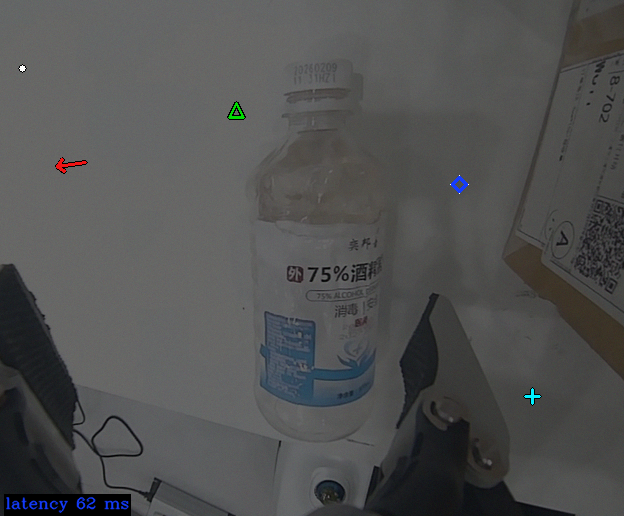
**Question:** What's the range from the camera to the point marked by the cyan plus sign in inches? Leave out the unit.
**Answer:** 10.2

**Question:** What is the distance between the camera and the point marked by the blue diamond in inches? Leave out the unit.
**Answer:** 8.6

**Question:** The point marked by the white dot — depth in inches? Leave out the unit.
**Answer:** 8.2

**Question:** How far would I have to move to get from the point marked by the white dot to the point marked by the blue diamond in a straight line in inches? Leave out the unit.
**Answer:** 10.1

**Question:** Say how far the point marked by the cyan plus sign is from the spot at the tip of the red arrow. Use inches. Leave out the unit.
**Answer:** 12.9

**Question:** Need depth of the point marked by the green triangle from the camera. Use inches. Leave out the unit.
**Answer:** 8.3

